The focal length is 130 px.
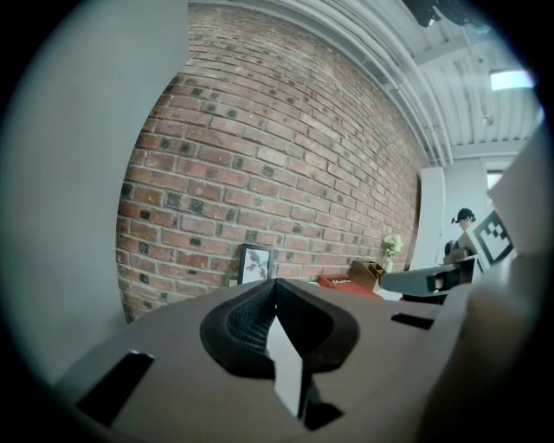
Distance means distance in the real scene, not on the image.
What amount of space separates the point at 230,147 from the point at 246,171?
97 millimetres

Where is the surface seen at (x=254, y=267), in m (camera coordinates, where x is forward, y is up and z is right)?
(0.408, -0.161, -0.069)

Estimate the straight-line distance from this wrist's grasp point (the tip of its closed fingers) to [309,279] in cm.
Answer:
50.8

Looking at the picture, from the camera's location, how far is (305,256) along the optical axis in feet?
1.72

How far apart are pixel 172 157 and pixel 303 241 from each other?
1.822 feet

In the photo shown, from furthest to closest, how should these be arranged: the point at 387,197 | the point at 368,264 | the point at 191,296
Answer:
1. the point at 387,197
2. the point at 368,264
3. the point at 191,296

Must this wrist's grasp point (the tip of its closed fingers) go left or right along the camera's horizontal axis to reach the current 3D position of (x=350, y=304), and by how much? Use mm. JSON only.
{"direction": "right", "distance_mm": 31}

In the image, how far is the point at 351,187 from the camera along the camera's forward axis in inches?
23.21

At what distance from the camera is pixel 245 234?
1.417 feet

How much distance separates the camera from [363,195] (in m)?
0.63

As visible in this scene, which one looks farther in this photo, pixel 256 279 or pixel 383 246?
pixel 383 246

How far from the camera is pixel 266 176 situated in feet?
1.44

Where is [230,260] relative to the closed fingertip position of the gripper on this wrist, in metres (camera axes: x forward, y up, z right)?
(0.311, -0.088, -0.160)

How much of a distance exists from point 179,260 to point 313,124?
74.1cm

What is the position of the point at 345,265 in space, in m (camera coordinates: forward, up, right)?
(0.625, -0.249, 0.376)

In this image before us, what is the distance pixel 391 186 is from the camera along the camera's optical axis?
0.76 metres

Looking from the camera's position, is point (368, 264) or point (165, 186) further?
point (368, 264)

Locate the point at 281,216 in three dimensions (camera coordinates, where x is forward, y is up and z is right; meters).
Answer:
(0.475, 0.007, 0.024)

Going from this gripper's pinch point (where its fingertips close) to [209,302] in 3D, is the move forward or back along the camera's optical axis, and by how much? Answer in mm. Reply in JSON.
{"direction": "back", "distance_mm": 45}

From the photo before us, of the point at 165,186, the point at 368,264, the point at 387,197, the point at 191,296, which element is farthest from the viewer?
the point at 387,197

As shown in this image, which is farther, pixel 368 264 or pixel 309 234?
pixel 368 264

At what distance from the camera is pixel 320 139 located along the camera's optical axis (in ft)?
1.65

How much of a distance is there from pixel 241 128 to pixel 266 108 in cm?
13.9

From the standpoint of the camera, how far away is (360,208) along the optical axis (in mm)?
627

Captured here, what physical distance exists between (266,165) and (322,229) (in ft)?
1.15

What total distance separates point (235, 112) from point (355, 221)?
0.72 m

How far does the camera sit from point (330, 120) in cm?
51.5
